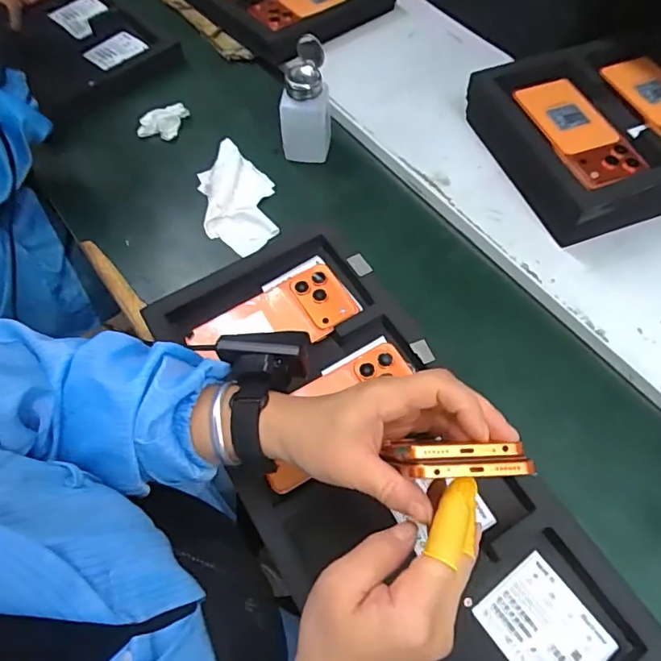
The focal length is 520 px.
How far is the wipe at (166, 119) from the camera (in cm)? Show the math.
Edge pixels: (136, 130), (190, 115)
Real size ≈ 7.0 cm
Apparent size = √((190 − 136)² + (130 − 115)²) = 56 px
Distance from the camera = focal length × real size ÷ apparent size = 520 × 7.0 ÷ 56 = 65.0 cm
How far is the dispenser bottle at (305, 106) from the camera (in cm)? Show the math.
Edge pixels: (302, 36), (313, 164)
Real size ≈ 14.4 cm
Apparent size = √((313 − 302)² + (164 − 36)²) = 128 px
Distance from the camera = focal length × real size ÷ apparent size = 520 × 14.4 ÷ 128 = 58.5 cm
